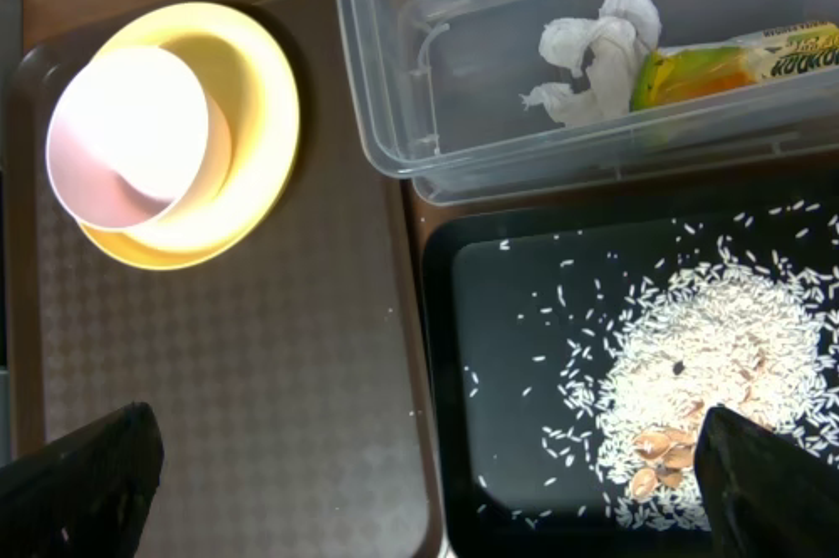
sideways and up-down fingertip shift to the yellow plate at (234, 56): left 0.13 m, then up 0.04 m
